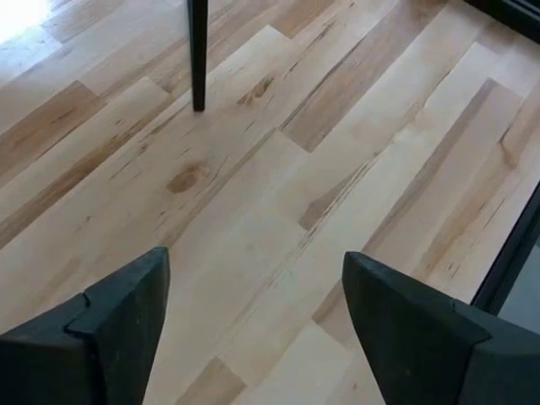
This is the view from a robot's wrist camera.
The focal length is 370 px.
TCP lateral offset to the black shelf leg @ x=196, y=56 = 1.4 inches left
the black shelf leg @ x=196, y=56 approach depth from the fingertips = 8.1 inches
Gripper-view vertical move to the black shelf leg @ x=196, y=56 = up
